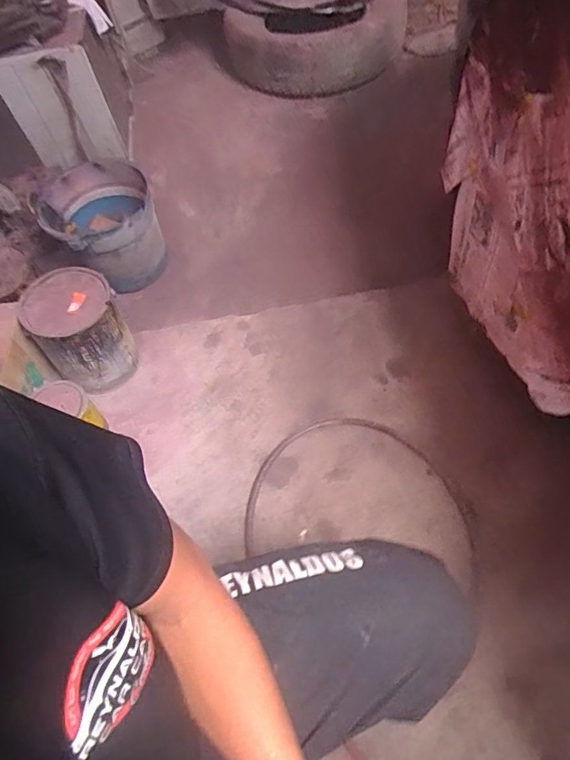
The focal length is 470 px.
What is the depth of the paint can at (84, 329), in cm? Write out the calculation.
Opposite edges: (47, 272), (115, 387)
Real span ≈ 25.6 cm
Apparent span = √((115 − 47)² + (387 − 272)²) = 134 px
Depth = focal length × real span / apparent span = 470 × 25.6 / 134 = 89.8 cm
